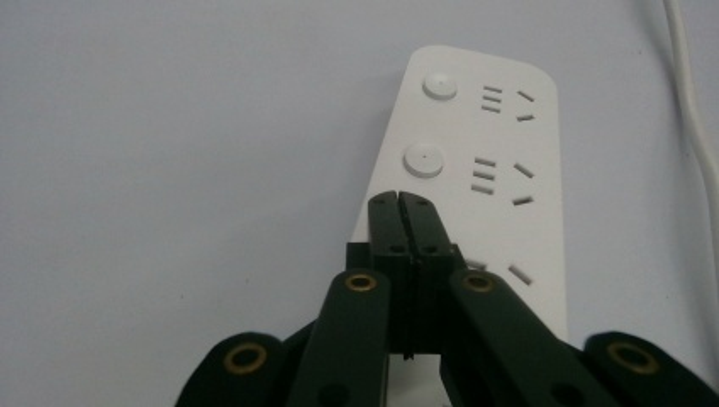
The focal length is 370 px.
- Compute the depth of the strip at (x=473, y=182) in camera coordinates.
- 0.129 m
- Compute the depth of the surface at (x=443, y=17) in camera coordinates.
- 0.238 m
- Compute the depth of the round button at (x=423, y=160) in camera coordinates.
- 0.131 m
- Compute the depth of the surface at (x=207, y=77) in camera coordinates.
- 0.196 m
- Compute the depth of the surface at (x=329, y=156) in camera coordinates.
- 0.171 m
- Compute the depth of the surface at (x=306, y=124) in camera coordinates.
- 0.181 m
